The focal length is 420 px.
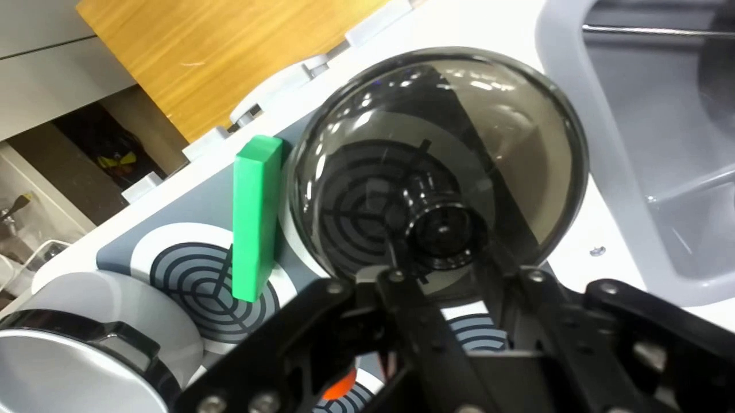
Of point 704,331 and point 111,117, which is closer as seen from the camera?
point 704,331

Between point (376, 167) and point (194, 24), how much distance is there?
680 mm

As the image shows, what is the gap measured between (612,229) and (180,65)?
746mm

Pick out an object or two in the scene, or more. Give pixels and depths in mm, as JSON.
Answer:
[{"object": "block", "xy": [252, 223], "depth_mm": 209}, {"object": "stove", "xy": [209, 201], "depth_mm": 238}, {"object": "lid", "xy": [439, 144], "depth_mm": 155}, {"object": "sink", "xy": [608, 145], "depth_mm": 186}]

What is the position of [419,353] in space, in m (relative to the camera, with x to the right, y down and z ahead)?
(0.011, 0.030, 0.087)

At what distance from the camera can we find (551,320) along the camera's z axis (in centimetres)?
9.8

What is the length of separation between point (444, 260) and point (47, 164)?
906 millimetres

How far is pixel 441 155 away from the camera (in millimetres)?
156

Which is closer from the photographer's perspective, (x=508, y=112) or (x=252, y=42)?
(x=508, y=112)

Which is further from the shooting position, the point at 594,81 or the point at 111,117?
the point at 111,117

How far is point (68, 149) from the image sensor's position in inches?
34.58

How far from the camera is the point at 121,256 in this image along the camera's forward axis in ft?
0.897

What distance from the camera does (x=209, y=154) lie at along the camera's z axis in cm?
22.4

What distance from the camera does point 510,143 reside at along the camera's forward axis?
0.156 meters

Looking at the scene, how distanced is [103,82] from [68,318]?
30.93 inches

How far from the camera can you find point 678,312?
109 mm

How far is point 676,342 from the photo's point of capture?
3.96 inches

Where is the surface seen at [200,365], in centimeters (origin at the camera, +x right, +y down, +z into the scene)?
(-12.0, 11.3, 30.3)
